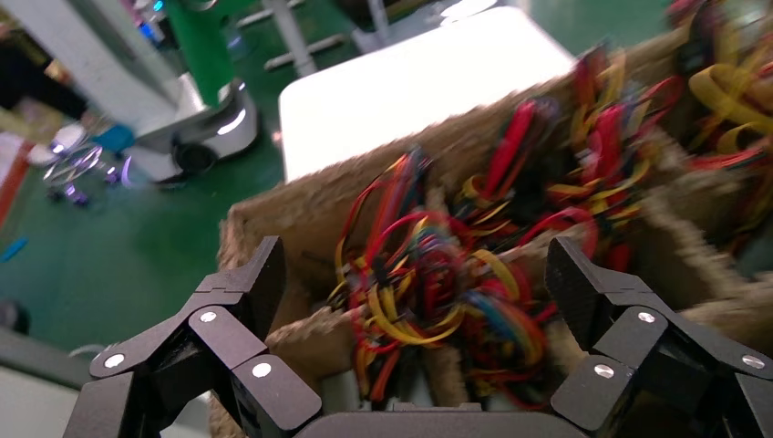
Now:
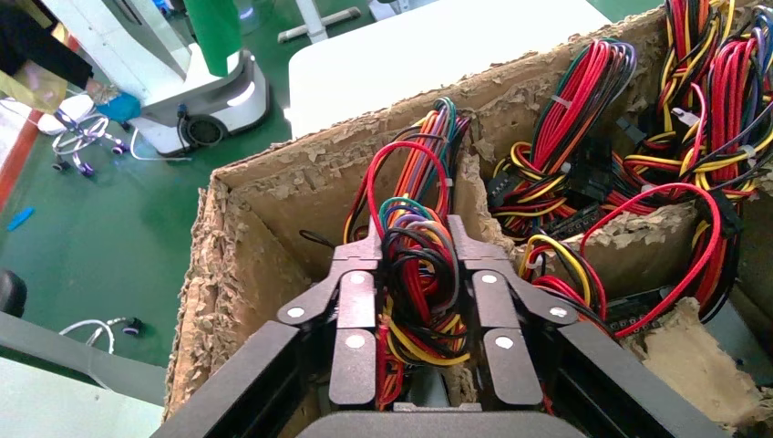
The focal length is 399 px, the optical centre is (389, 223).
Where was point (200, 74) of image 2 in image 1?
[193, 105]
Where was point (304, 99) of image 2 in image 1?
[296, 133]
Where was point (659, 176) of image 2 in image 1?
[572, 201]
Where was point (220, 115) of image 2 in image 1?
[211, 142]
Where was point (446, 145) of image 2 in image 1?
[415, 181]
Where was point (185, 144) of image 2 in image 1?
[178, 171]
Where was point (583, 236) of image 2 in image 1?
[517, 249]
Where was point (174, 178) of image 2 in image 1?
[167, 204]
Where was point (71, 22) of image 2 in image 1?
[67, 59]
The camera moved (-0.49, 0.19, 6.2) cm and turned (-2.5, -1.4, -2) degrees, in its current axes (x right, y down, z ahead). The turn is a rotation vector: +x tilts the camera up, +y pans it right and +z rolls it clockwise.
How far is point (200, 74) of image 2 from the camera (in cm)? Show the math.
Match in image 1: (193, 105)
Lens distortion: small
Without the rotation = (193, 105) rotated by (2.5, 1.4, 2) degrees = (207, 81)
Shift in x = 207 - 200 = 7 px, too small to triangulate
Estimated depth ≈ 167.6 cm
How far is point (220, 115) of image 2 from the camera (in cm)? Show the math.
Match in image 1: (211, 142)
Lens distortion: small
Without the rotation = (211, 142) rotated by (2.5, 1.4, 2) degrees = (224, 119)
Shift in x = 224 - 220 = 4 px, too small to triangulate
Estimated depth ≈ 171.5 cm
